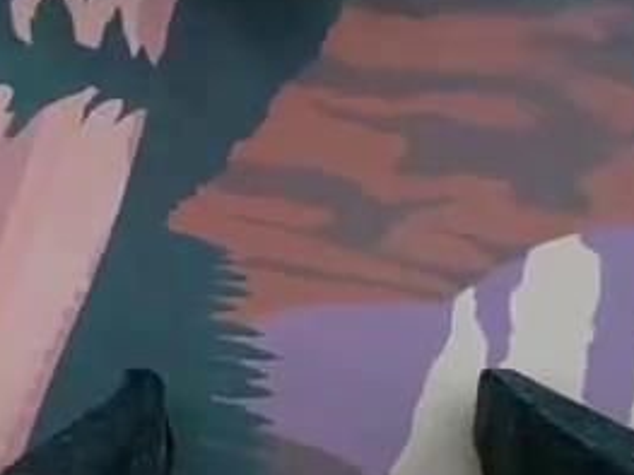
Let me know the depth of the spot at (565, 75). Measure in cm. 16.0 centimetres
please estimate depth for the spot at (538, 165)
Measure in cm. 14.1 centimetres
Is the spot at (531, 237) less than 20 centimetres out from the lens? yes
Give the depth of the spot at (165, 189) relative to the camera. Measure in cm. 12.7 centimetres
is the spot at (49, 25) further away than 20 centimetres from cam no
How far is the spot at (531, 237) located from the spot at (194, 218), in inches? 2.2 inches
